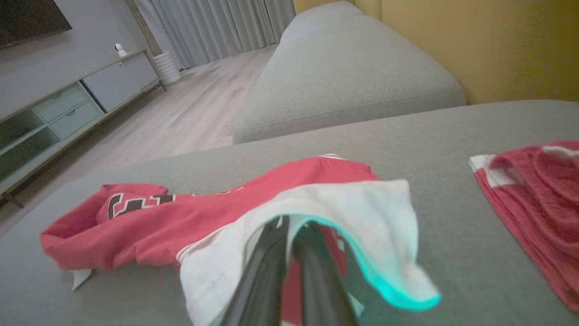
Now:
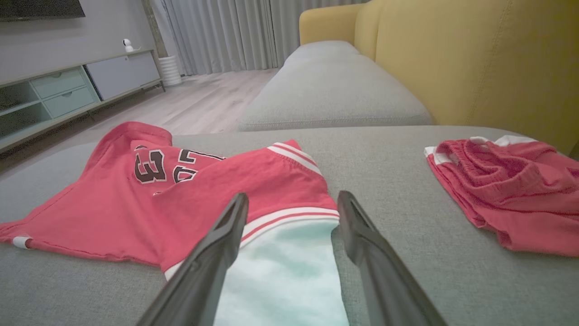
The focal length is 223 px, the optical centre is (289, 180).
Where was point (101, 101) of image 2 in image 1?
[105, 113]
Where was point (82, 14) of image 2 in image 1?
[69, 27]
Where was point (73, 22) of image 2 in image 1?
[62, 37]
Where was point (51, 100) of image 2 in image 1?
[56, 122]
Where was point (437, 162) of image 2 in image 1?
[492, 183]
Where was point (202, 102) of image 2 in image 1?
[203, 96]
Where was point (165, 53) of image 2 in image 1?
[159, 50]
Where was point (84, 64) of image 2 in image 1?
[81, 79]
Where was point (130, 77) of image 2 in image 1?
[129, 83]
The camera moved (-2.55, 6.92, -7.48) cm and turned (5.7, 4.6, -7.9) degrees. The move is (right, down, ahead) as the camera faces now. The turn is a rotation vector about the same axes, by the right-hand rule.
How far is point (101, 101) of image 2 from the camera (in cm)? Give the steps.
Match in image 1: (105, 113)
Lens distortion: too large to triangulate
Depth by eye ≈ 198.5 cm
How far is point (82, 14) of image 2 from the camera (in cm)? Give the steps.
Match in image 1: (69, 27)
Lens distortion: too large to triangulate
Depth by eye ≈ 199.6 cm
